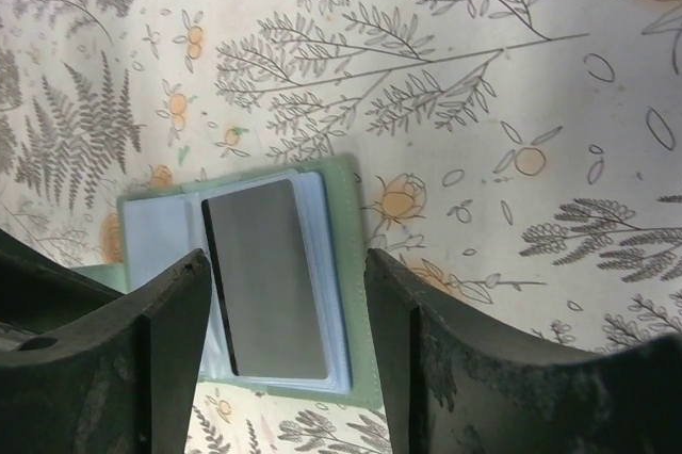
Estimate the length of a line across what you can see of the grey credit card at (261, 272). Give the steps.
Real size ≈ 8.6 cm
Opposite edges: (246, 190), (281, 378)
Size in the image = √((281 - 246)² + (378 - 190)²) = 191 px
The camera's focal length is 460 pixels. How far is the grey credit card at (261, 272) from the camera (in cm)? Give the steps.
Distance = focal length · real size / size in the image = 460 · 8.6 / 191 = 20.7 cm
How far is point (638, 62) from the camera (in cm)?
13.3
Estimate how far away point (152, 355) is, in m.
0.089
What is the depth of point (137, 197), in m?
0.270
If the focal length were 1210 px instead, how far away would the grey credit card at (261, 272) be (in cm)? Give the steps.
Distance = focal length · real size / size in the image = 1210 · 8.6 / 191 = 54.5 cm
